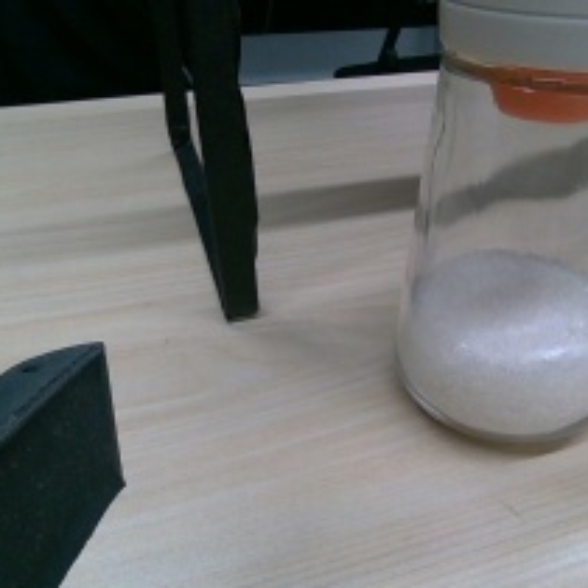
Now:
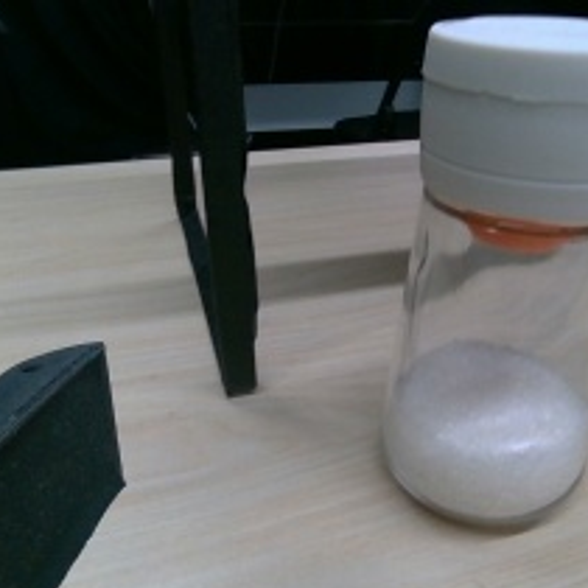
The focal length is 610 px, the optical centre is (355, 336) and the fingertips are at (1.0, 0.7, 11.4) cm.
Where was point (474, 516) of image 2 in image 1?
[500, 433]
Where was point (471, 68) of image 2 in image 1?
out of view
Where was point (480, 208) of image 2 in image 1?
[512, 61]
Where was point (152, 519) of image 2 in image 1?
[148, 445]
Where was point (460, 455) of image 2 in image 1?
[485, 364]
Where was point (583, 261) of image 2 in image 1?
out of view
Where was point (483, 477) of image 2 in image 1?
[510, 388]
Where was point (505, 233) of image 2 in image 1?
[541, 92]
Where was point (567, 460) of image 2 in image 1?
out of view
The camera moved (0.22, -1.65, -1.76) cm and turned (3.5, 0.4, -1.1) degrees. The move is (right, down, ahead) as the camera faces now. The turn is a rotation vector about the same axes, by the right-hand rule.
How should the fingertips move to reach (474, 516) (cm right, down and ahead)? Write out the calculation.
Same point in image 1: (500, 433)
Lens distortion: small
Corrected for the turn = (500, 433) rotated by (-3.5, -0.4, 1.1) degrees = (495, 474)
Parallax in y = 474 - 516 = -42 px
Pixels from centre = 474 - 336 = 138 px
Depth = (focal length * move down - pixels from centre * move ahead) / parallax = (610 * (-1.65) - 138 * (-1.76)) / (-42) = (-1006.5 - (-242.88)) / (-42) = -763.62 / (-42) = 18.2 cm
Right of the camera = (x - centre x) * depth / focal length = (474 - 355) * 18.2 / 610 = 3.6 cm
Down from the camera = (y - centre y) * depth / focal length = (516 - 336) * 18.2 / 610 = 5.4 cm
From the fingertips = (right, down, depth) - fingertips = (3.6, 5.4, 18.2) - (1.0, 0.7, 11.4) = (2.6, 4.7, 6.8) cm
If I closed now, would that point be between the fingertips? no
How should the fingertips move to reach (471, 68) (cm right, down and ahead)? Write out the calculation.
Same point in image 1: out of view, so can't triangulate
Depth: about 12.5 cm
Right of the camera = (x - centre x) * depth / focal length = (471 - 355) * 12.5 / 610 = 2.4 cm
Down from the camera = (y - centre y) * depth / focal length = (68 - 336) * 12.5 / 610 = -5.5 cm
From the fingertips = (right, down, depth) - fingertips = (2.4, -5.5, 12.5) - (1.0, 0.7, 11.4) = (1.4, -6.2, 1.1) cm
If I closed now, would that point be between the fingertips? no
